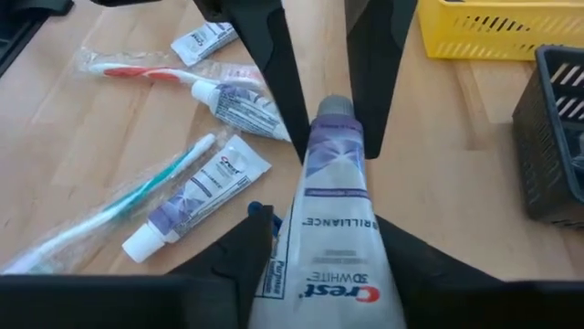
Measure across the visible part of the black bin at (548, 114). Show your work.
True size ≈ 11.0 cm
Edge pixels: (548, 46), (548, 222)
Size in the image = 222 - 46 = 176 px
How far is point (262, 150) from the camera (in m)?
0.221
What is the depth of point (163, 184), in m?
0.208
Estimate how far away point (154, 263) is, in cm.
18.2
